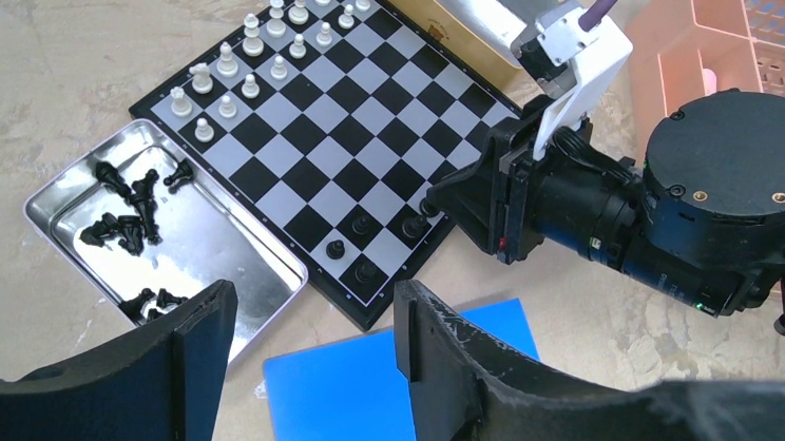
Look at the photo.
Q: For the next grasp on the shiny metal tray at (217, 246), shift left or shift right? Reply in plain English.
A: The answer is left.
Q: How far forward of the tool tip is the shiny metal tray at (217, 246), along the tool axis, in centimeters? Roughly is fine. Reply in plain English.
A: Approx. 16cm.
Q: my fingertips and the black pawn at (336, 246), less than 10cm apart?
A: No
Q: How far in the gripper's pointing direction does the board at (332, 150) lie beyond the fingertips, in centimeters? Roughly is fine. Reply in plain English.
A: Approx. 24cm.
